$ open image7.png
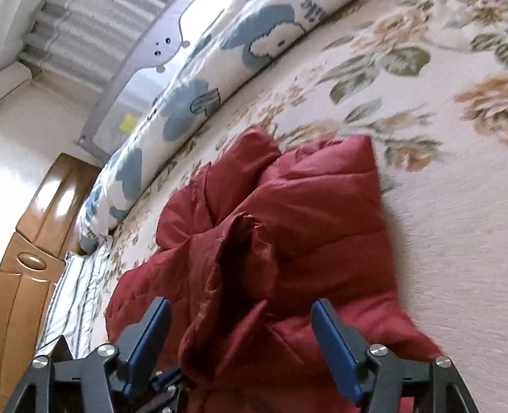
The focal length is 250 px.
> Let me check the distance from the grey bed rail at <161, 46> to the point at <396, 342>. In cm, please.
146.3 cm.
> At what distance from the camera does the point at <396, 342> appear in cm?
10.7 cm.
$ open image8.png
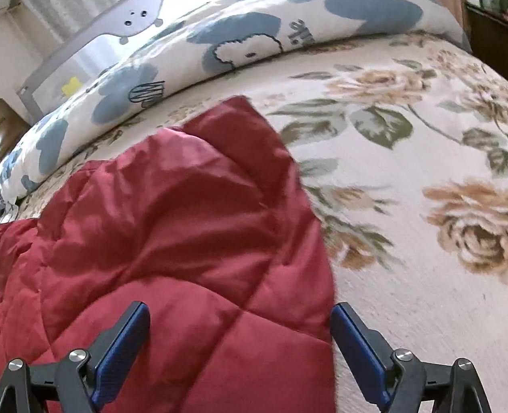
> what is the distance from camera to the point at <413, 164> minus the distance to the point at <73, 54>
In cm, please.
-67.8 cm.
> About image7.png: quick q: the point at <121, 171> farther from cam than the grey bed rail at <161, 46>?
No.
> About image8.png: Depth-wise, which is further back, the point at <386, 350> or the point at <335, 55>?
The point at <335, 55>.
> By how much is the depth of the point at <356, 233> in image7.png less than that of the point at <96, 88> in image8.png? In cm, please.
39.2 cm.
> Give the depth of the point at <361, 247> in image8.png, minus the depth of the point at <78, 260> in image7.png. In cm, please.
-83.0 cm.
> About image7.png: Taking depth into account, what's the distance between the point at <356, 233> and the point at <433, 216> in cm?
7.4 cm.
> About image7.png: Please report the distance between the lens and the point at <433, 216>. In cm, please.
15.8 cm.
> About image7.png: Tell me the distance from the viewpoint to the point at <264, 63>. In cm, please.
57.0 cm.
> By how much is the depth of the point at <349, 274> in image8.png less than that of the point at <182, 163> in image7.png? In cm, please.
50.3 cm.
